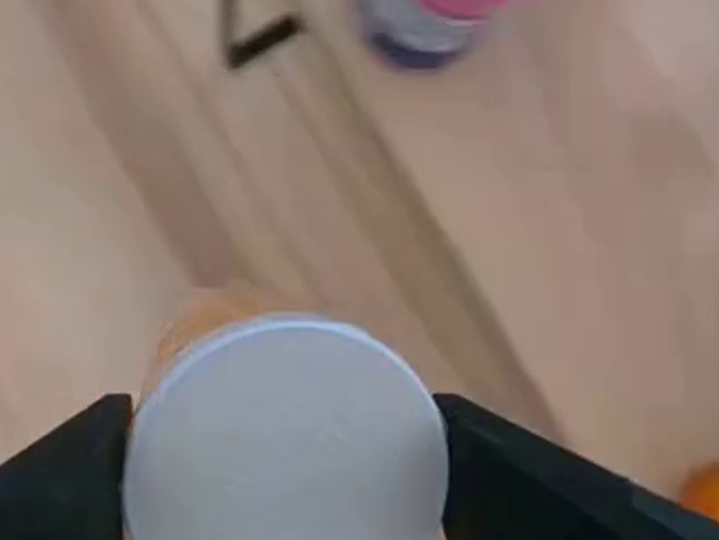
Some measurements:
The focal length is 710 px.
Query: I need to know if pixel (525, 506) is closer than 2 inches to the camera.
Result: no
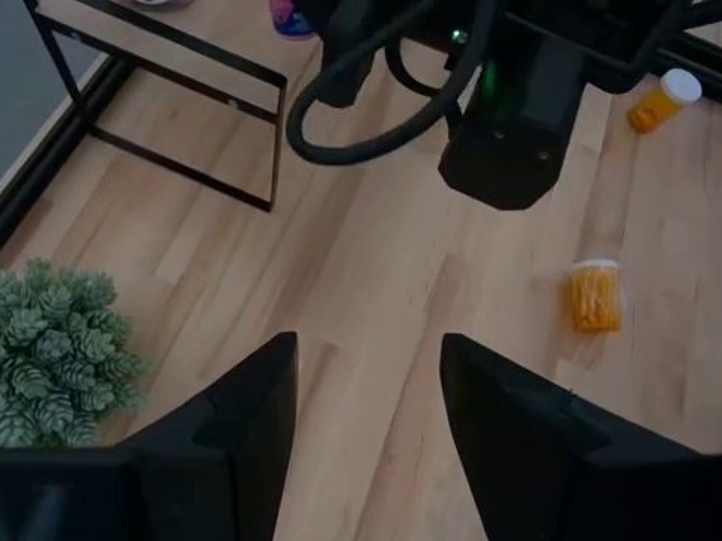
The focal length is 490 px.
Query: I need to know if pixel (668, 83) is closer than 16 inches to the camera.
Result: no
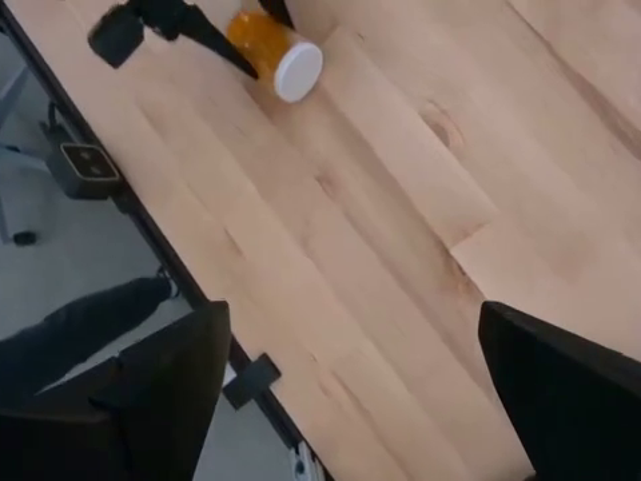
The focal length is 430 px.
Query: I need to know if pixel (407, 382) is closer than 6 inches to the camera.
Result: no
